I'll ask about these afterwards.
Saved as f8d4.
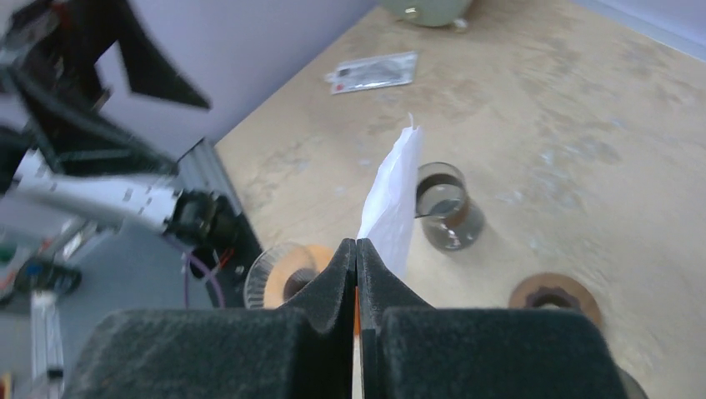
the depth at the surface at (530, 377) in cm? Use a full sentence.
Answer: The distance between the lens and the surface at (530, 377) is 3.0 cm.
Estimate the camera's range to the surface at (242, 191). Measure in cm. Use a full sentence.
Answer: From the viewpoint of this photo, the surface at (242, 191) is 76.2 cm away.
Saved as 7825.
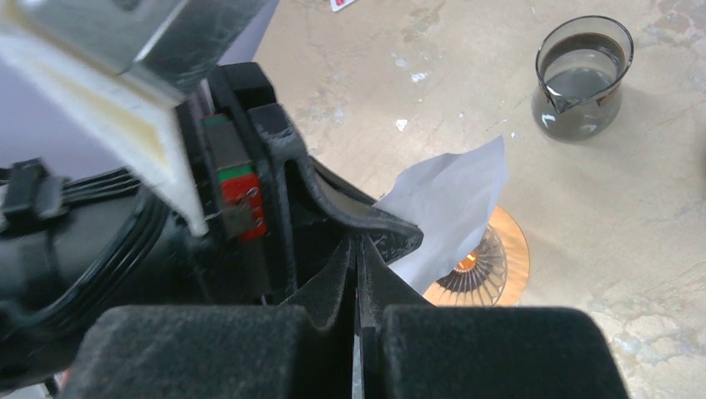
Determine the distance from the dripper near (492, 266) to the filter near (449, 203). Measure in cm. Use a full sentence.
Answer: Taking depth into account, the dripper near (492, 266) and the filter near (449, 203) are 17.3 cm apart.
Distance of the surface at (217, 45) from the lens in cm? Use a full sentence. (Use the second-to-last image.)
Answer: Along the camera's viewing axis, the surface at (217, 45) is 74.6 cm out.
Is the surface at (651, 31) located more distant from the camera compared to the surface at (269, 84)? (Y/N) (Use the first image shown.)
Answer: N
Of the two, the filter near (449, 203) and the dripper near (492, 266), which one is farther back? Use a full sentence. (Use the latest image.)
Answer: Of the filter near (449, 203) and the dripper near (492, 266), the more remote from the camera is the dripper.
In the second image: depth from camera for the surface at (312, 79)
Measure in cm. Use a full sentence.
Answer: The range from the camera to the surface at (312, 79) is 60.7 cm.
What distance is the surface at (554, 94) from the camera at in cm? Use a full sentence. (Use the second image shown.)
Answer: The distance from the camera to the surface at (554, 94) is 31.6 cm.
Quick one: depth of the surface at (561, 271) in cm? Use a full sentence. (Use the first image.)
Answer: Looking through the camera, the surface at (561, 271) is about 46.2 cm away.
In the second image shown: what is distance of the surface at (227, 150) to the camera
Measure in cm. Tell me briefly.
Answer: The scene depth at the surface at (227, 150) is 8.7 cm.
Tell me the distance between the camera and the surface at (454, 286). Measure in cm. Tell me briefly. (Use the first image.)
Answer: The surface at (454, 286) is at a depth of 51.0 cm.
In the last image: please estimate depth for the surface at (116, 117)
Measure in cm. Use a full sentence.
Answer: Looking through the camera, the surface at (116, 117) is about 6.2 cm away.
